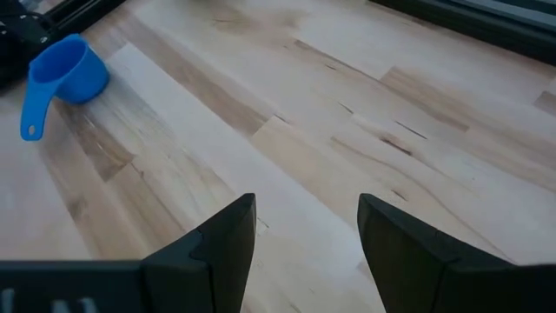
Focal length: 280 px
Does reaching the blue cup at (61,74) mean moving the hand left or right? Confirmed: left.
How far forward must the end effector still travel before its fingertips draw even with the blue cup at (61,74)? 26.6 cm more.
